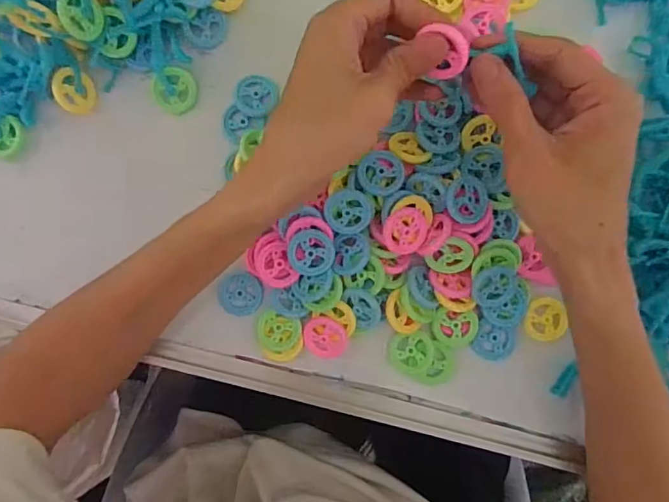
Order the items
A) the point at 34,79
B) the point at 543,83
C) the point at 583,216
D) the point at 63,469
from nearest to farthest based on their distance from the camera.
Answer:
the point at 583,216 → the point at 543,83 → the point at 34,79 → the point at 63,469

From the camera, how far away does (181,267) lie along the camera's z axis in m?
0.268

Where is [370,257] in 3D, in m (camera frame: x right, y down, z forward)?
(0.023, 0.004, 0.323)

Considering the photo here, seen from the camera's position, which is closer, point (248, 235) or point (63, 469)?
point (248, 235)

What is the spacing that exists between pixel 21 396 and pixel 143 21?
0.768ft

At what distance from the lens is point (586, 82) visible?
0.812ft

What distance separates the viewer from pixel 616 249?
255 mm

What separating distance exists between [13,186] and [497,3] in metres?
0.349

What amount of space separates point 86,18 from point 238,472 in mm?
352

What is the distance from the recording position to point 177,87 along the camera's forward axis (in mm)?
336

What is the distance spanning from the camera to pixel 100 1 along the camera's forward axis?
31.1 centimetres

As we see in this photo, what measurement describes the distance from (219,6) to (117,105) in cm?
11.2

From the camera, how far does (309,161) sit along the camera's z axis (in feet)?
0.803

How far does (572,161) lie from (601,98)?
3.2 cm

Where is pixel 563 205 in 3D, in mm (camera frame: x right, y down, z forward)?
(113, -22, 254)

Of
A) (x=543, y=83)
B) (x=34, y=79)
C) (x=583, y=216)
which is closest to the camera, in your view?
(x=583, y=216)

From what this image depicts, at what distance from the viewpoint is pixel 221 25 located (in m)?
0.341

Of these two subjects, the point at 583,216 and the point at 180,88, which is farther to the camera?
the point at 180,88

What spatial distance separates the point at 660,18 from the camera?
34.4 centimetres

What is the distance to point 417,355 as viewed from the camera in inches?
13.21

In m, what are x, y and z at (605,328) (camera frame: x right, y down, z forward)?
(0.136, 0.039, 0.261)

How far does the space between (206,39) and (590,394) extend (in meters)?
0.332

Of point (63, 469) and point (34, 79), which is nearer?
point (34, 79)
